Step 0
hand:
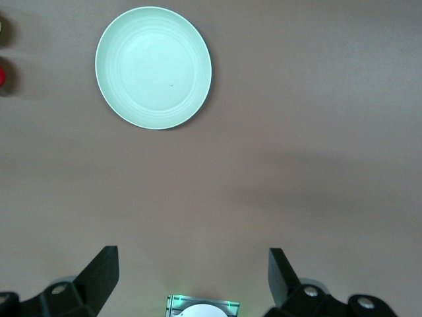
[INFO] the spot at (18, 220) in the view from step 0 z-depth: 60.3 centimeters
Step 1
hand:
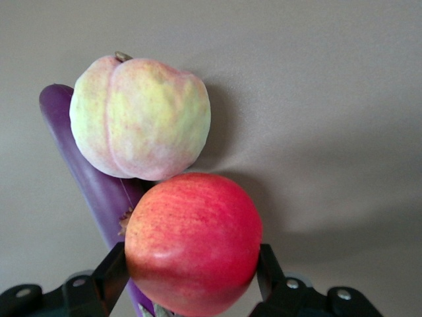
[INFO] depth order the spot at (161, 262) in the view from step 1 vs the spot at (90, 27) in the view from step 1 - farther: the spot at (90, 27) in the view from step 1
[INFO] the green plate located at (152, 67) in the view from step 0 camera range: 50.6 centimeters
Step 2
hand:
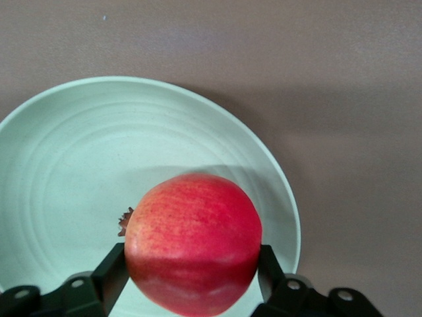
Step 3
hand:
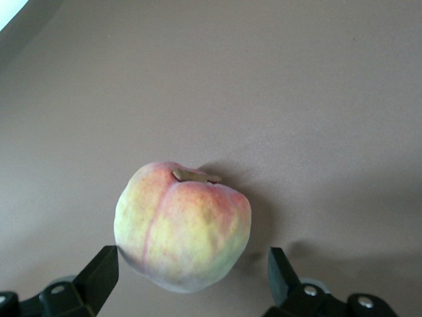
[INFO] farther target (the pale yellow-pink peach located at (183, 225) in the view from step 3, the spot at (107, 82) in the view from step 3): the spot at (107, 82) in the view from step 3
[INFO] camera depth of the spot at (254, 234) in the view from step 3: 17.4 centimeters
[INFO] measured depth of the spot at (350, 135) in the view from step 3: 15.4 centimeters
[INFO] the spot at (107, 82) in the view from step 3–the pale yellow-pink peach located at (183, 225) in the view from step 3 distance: 19.0 centimeters
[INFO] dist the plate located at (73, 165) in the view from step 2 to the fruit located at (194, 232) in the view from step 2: 11.0 centimeters
